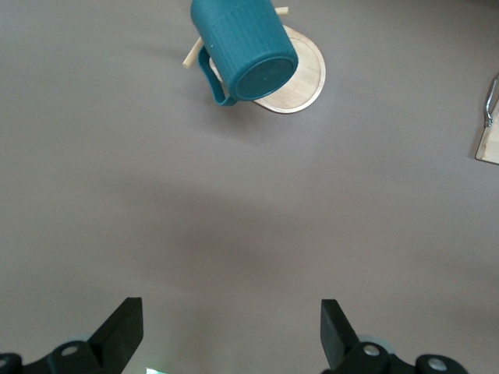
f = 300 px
(1) What is the remaining forward travel for the fingers to reach the handle at (219, 95)?
[A] 0.244 meters [B] 0.379 meters
Solution: [A] 0.244 meters
(2) What lateral and vertical jog brings the TCP onto the line toward the handle at (219, 95)?
[A] 0.032 meters to the right, then 0.165 meters up [B] 0.032 meters to the left, then 0.165 meters up [C] 0.032 meters to the left, then 0.165 meters down [D] 0.032 meters to the right, then 0.165 meters down
Solution: [B] 0.032 meters to the left, then 0.165 meters up
